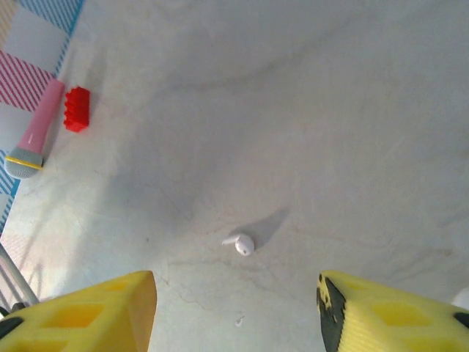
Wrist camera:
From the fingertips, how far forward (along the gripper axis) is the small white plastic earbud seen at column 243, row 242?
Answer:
0.124 m.
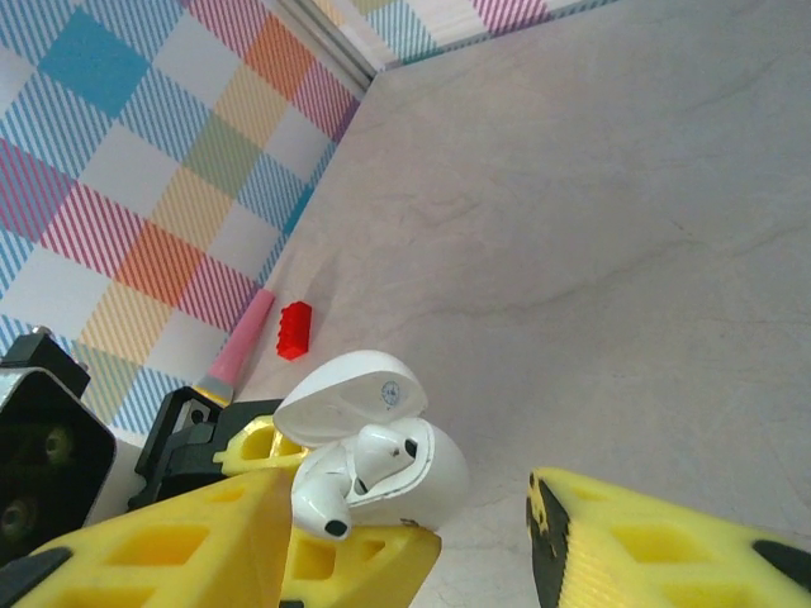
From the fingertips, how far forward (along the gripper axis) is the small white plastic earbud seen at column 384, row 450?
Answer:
0.022 m.
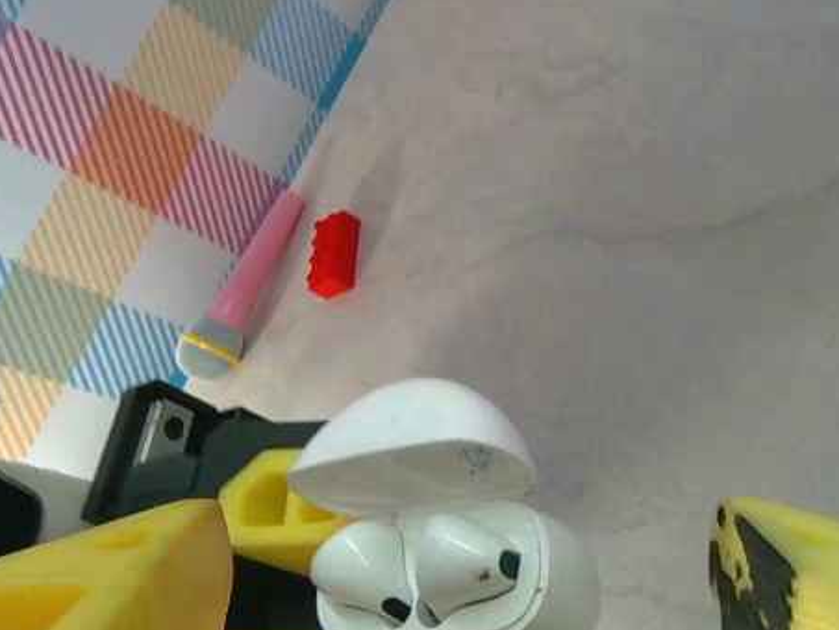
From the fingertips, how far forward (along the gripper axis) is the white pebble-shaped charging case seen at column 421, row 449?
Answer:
0.019 m.
